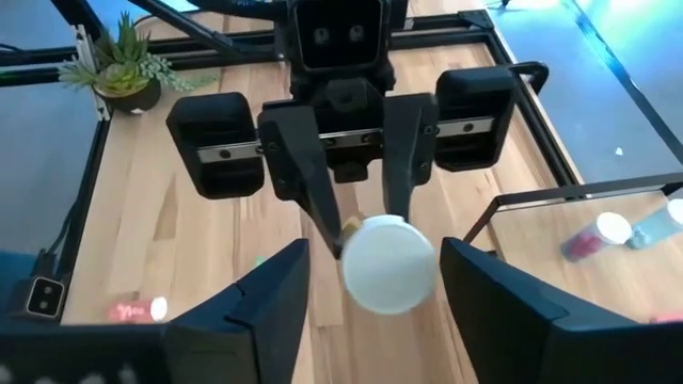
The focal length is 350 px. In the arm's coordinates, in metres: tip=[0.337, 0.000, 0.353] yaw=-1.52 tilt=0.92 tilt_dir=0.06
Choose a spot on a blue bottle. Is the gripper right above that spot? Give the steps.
Blue bottle: pixel (660, 225)
Going straight down, the gripper lands at: (381, 251)
Gap right in the image ≈ 0.266 m
Gap up in the image ≈ 0.097 m
Image right, in the arm's axes = (cos(yaw), sin(yaw)) = (cos(-1.52), sin(-1.52)) = (0.051, -0.999)
Image up, in the arm's axes = (-sin(yaw), cos(yaw)) = (0.999, 0.051)
Move = gap right × image right + gap up × image up = 0.266 × (0.051, -0.999) + 0.097 × (0.999, 0.051) = (0.110, -0.261) m
Goal = tip + move = (0.337, 0.000) + (0.110, -0.261) = (0.447, -0.261) m
Length of the move = √(0.110² + (-0.261)²) = 0.283 m
Lined up (within 0.02 m)? 0.283 ≥ 0.02, so no
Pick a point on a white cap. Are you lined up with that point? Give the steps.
White cap: pixel (387, 252)
Going straight down, the gripper lands at: (381, 251)
Gap right in the image ≈ 0.001 m
Gap up in the image ≈ -0.006 m
Image right, in the arm's axes = (cos(yaw), sin(yaw)) = (cos(-1.52), sin(-1.52)) = (0.051, -0.999)
Image up, in the arm's axes = (-sin(yaw), cos(yaw)) = (0.999, 0.051)
Move = gap right × image right + gap up × image up = 0.001 × (0.051, -0.999) + (-0.006) × (0.999, 0.051) = (-0.006, -0.001) m
Goal = tip + move = (0.337, 0.000) + (-0.006, -0.001) = (0.331, -0.001) m
Length of the move = √((-0.006)² + (-0.001)²) = 0.006 m
Lined up (within 0.02 m)? 0.006 < 0.02, so yes
